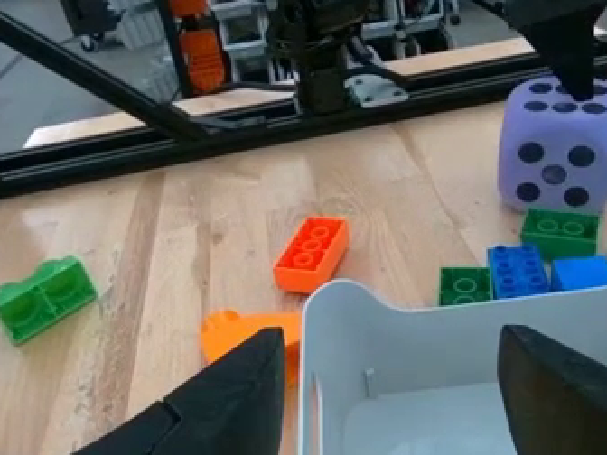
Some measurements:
### Slicing the image top to bottom at a point between the purple die at pixel column 560, row 138 and the green brick at pixel column 31, row 302, would the green brick at pixel column 31, row 302 be in the left or right half?
left

### Taking error as where the robot ended minus where it should be, in image x increasing rightward: if it should be at the purple die at pixel column 560, row 138 but ended at the green brick at pixel column 31, row 302, is the error positive or negative?
negative

### Suppose the wrist-camera picture is spun 180 degrees. Of the purple die at pixel column 560, row 138 or the green brick at pixel column 31, row 302, which ends up closer to the image's bottom?
the purple die

